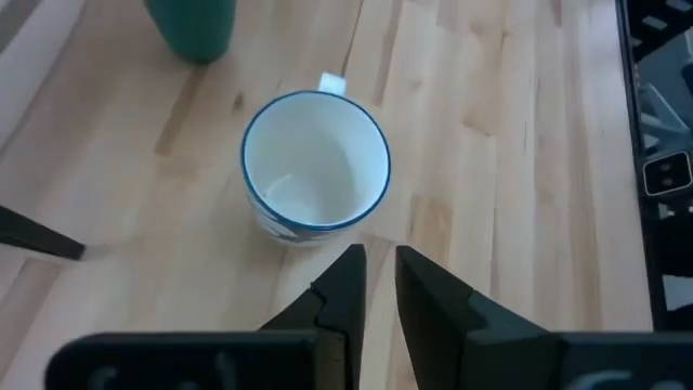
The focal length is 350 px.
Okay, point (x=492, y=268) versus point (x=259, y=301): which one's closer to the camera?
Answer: That would be point (x=259, y=301).
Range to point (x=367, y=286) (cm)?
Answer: Maybe 28.9 cm.
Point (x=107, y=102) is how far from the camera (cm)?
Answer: Estimated at 27.8 cm.
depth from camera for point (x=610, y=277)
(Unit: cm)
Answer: I'd estimate 35.7 cm.
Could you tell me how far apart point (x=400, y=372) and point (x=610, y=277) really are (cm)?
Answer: That's roughly 24.9 cm.
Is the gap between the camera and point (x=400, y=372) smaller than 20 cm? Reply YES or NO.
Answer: NO
